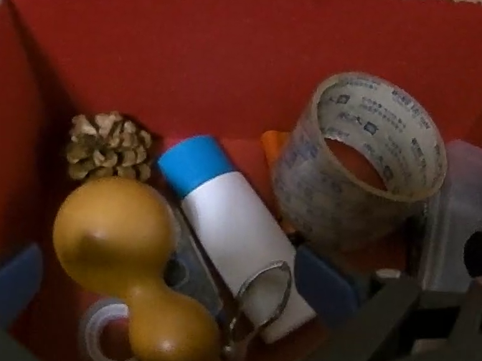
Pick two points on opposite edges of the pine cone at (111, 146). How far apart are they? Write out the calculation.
Actual size ≈ 5.1 cm
Edges: (65, 146), (154, 147)
Size in pixels = √((154 − 65)² + (147 − 146)²) = 89 px
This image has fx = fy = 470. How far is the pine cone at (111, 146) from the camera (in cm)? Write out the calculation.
Distance from the camera = focal length × actual size / size in pixels = 470 × 5.1 / 89 = 26.9 cm
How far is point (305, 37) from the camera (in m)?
0.218
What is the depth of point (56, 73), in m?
0.244
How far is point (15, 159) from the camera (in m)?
0.213
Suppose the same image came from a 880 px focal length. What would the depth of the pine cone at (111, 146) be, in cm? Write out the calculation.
Distance from the camera = focal length × actual size / size in pixels = 880 × 5.1 / 89 = 50.4 cm
